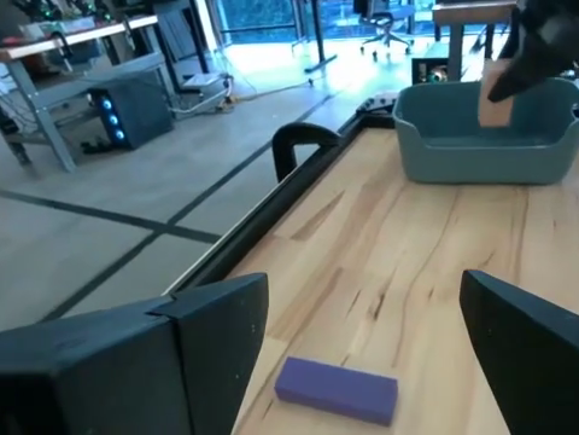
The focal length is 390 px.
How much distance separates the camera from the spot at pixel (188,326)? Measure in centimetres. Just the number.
6.7

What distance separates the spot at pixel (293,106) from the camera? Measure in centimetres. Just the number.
350.6

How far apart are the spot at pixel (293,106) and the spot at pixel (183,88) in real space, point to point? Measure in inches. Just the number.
45.5

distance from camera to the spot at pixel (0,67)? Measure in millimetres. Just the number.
2991

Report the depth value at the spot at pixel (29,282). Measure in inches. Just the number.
77.0

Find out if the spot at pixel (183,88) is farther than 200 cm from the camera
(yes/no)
yes

